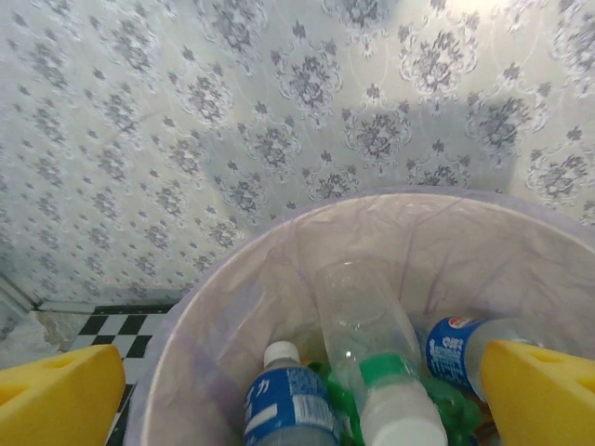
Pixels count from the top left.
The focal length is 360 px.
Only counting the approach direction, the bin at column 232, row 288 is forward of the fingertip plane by 14.6 centimeters.
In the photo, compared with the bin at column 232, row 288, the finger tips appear lower.
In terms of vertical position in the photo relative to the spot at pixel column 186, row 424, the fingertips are further up.
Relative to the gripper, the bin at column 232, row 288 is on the left.
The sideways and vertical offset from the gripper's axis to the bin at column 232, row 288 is 4.8 centimeters to the left and 8.1 centimeters down.
